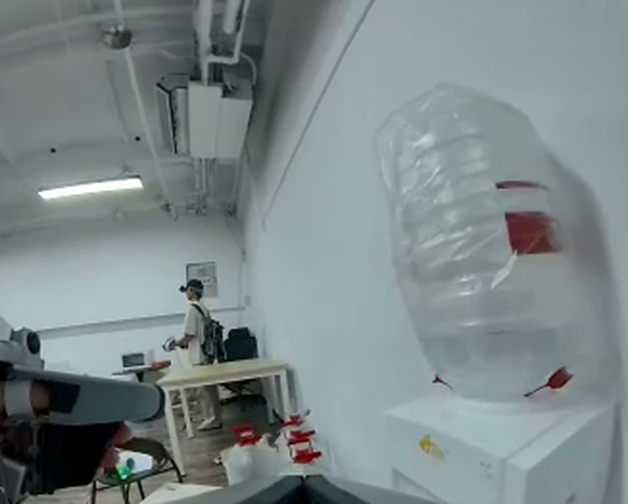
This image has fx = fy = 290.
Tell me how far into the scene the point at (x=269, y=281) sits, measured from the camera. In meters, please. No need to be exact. Estimated at 2.8 m.
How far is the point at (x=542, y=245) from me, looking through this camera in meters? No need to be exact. That's 0.3 m.
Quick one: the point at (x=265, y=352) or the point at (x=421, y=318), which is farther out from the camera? The point at (x=265, y=352) is further away.
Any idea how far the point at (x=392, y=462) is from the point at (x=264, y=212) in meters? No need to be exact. They're about 2.8 m apart.
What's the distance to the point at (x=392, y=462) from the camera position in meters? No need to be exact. Close to 0.4 m.
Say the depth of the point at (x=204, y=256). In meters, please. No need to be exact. Roughly 4.5 m.
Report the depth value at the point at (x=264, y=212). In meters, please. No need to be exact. About 3.0 m from the camera.
